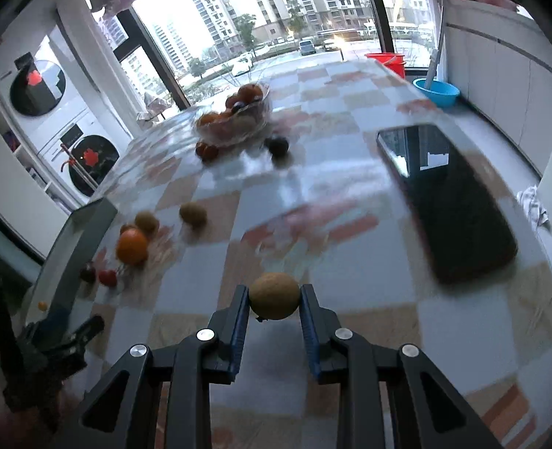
Work out how far the point at [125, 233] is from the point at [340, 74]. (Unit: mm) Leave out the unit.
Answer:
462
camera to the point at [164, 103] longer than camera to the point at [316, 90]? Write 1 for yes and 0 for no.
Answer:
1
Distance, the point at [164, 103] to the point at [307, 205] (mm)? Leave out the unit.
Answer:
1788
How far off is the point at [340, 74] from whoever took this picture (mm)? Leave out the unit.
Answer:
373
Taking 300 mm as the threshold, is the point at [371, 227] beyond it from the camera? Write 1 for yes and 0 for no.
Answer:
0
what depth is the point at [307, 205] at
(Unit: mm) Leave out the unit.
Answer:
184
Calculate the distance from the point at [425, 69] to the point at [371, 227]. (Unit: mm) Leave out the unit.
Answer:
2071
how far away is the point at [425, 69] from the camera in this shot
(Unit: mm) Leave out the unit.
Answer:
1236
